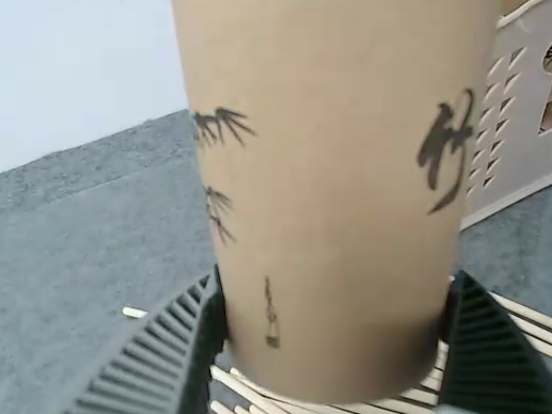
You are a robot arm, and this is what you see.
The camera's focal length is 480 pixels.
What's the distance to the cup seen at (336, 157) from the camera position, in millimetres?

76 mm.

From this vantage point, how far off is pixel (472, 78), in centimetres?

7.8 cm.

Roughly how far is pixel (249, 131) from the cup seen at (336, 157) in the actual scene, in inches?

0.6 in.

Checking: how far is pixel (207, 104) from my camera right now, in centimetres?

8.3 cm.

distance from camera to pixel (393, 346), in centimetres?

9.6 cm.

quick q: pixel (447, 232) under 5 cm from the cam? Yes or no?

No.

